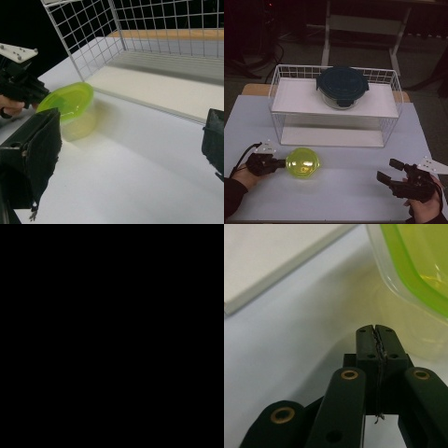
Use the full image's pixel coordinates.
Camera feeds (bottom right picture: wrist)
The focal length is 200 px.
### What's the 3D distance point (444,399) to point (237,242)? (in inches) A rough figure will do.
6 in.

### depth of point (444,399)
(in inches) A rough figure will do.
2 in.

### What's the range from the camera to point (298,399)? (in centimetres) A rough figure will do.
11 cm.

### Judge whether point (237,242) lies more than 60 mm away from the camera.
Yep.

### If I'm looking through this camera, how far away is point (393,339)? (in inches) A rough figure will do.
4 in.

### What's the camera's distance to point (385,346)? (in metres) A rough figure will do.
0.08 m.

